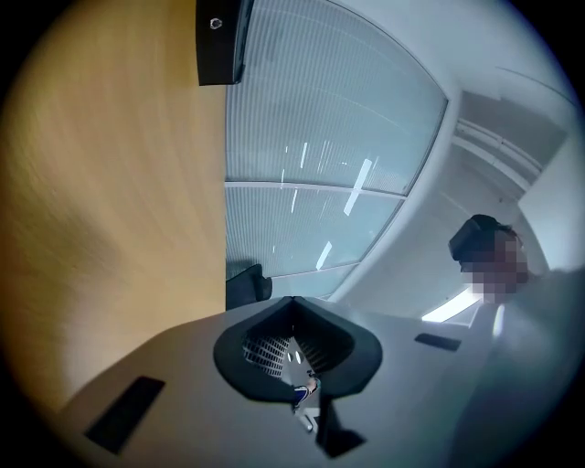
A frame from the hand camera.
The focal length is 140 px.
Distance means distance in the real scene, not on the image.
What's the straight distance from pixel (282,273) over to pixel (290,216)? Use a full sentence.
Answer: The straight-line distance between pixel (282,273) and pixel (290,216) is 79.0 centimeters.
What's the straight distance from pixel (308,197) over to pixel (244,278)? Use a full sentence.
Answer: The straight-line distance between pixel (308,197) and pixel (244,278) is 86.0 centimeters.
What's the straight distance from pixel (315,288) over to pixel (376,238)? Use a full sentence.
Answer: The straight-line distance between pixel (315,288) and pixel (376,238) is 118.6 centimeters.
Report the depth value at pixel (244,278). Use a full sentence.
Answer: Pixel (244,278) sits 114.1 centimeters from the camera.
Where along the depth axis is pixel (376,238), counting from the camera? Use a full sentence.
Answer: Pixel (376,238) sits 152.3 centimeters from the camera.
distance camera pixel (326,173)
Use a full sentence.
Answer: The range from the camera to pixel (326,173) is 81.7 centimeters.
